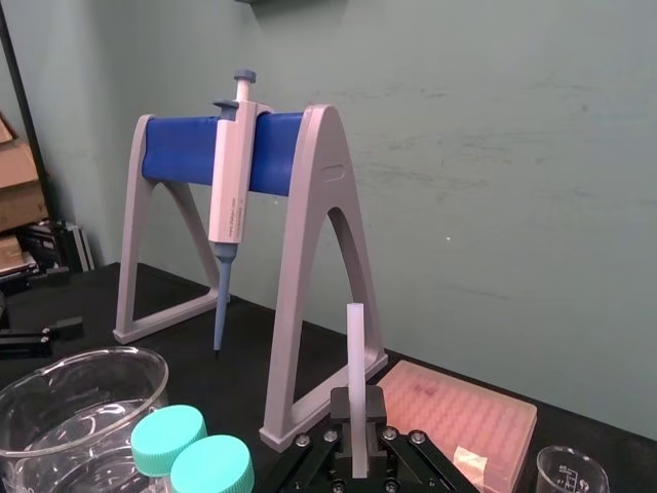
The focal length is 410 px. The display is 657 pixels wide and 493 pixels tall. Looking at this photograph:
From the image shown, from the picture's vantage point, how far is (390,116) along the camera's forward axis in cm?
68.5

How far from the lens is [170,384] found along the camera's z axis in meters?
0.43

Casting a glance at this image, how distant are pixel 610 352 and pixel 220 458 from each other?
0.62 meters

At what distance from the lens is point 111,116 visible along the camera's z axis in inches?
48.04

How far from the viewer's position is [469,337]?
0.71m

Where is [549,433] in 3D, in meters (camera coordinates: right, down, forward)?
(0.185, 0.154, 0.341)

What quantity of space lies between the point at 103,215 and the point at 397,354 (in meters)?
1.36

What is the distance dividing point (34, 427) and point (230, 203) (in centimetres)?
20.2

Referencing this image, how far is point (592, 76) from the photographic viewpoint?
0.51m

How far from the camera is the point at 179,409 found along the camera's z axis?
8.14 inches

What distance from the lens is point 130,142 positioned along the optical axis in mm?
1194

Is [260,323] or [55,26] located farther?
[55,26]

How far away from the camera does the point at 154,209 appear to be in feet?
4.00

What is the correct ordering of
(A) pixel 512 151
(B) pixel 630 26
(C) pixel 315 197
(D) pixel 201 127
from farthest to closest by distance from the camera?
(A) pixel 512 151, (B) pixel 630 26, (D) pixel 201 127, (C) pixel 315 197

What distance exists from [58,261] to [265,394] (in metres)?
1.43

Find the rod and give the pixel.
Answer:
(356, 350)

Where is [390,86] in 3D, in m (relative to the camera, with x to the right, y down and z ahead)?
(0.096, -0.276, 0.670)

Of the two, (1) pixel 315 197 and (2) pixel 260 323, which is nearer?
(1) pixel 315 197
